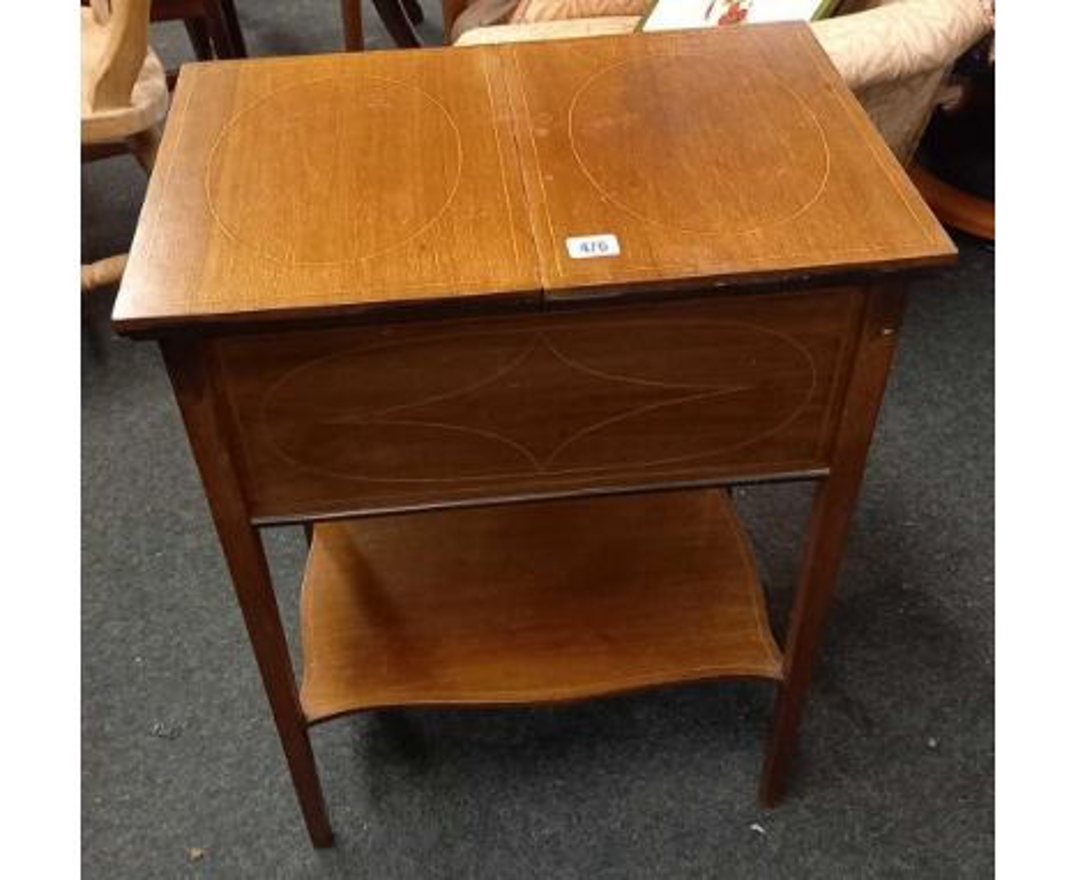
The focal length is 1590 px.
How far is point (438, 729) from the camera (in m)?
1.506
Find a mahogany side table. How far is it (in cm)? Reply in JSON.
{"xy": [524, 358], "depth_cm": 101.8}
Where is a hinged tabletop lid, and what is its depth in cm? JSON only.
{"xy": [517, 176], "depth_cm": 105.7}
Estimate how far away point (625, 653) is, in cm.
131.8
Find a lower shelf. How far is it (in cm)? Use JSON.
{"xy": [530, 602], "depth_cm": 135.9}
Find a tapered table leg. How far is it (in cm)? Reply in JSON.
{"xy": [830, 530], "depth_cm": 116.2}
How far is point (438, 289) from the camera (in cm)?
97.1
